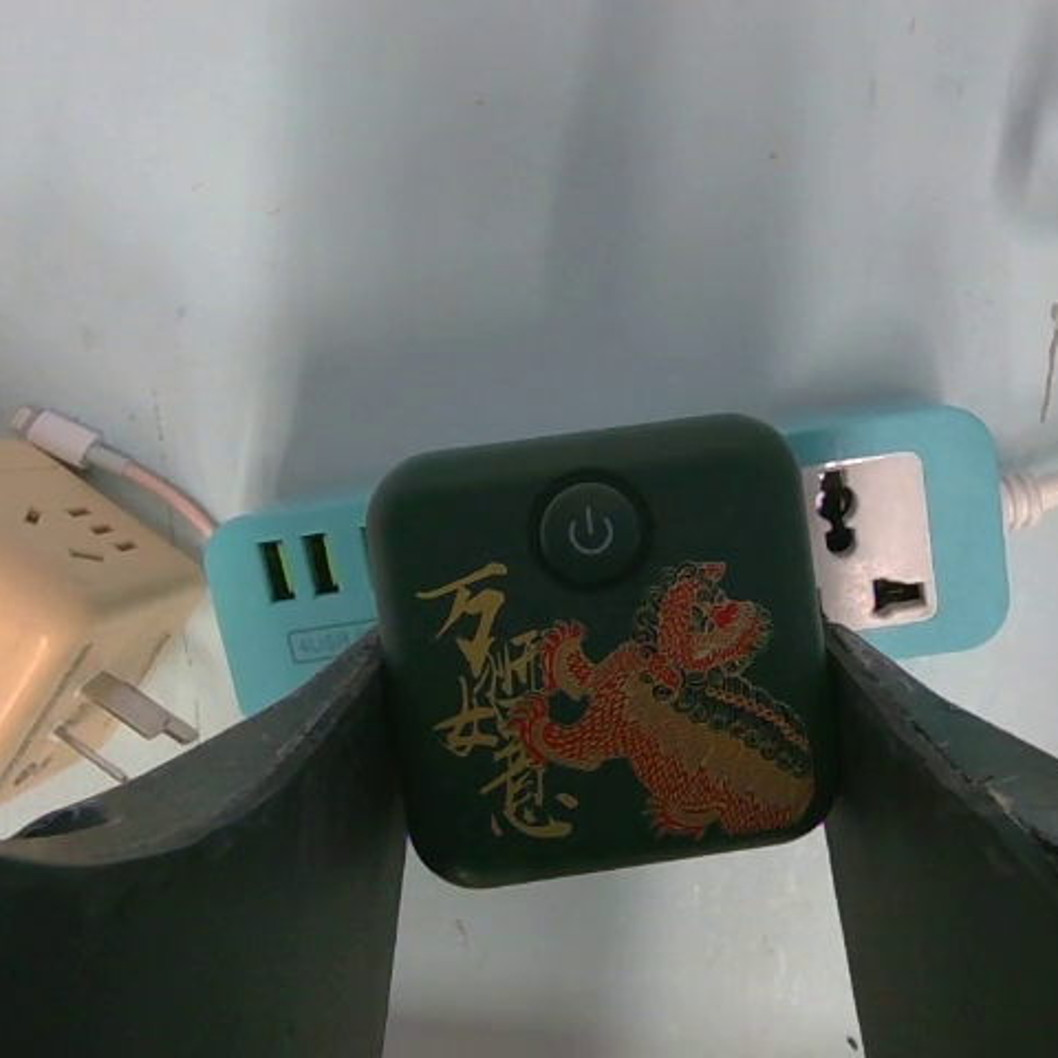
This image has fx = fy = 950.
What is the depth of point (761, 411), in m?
0.213
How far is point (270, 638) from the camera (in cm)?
19.2
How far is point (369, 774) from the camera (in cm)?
10.6
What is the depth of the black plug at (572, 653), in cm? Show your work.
True span ≈ 5.3 cm
Edge pixels: (388, 681), (818, 616)
Apparent span = √((818 - 388)² + (681 - 616)²) = 435 px
Depth = focal length · true span / apparent span = 950 · 5.3 / 435 = 11.6 cm
